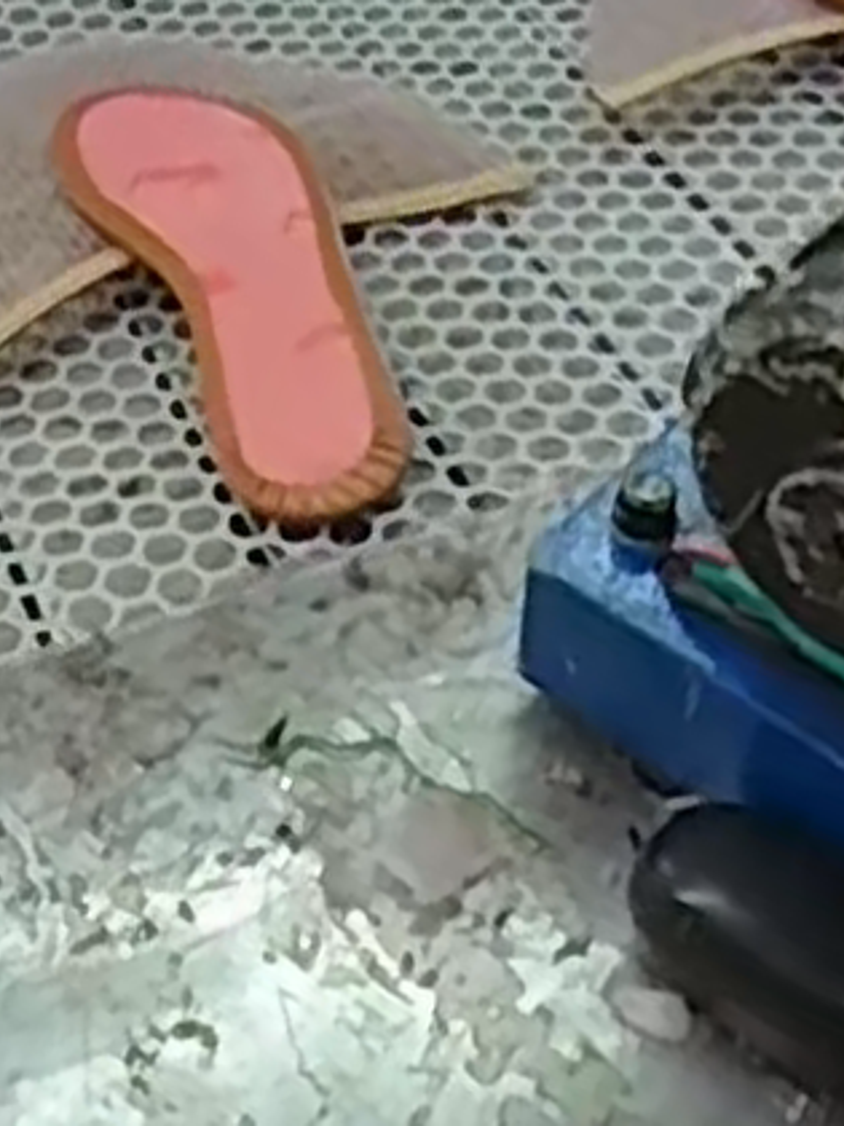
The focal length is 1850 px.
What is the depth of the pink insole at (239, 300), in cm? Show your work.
Edges: (136, 88), (371, 506)
True span ≈ 15.3 cm
Apparent span = √((371 − 136)² + (506 − 88)²) = 480 px
Distance = focal length × true span / apparent span = 1850 × 15.3 / 480 = 59.0 cm
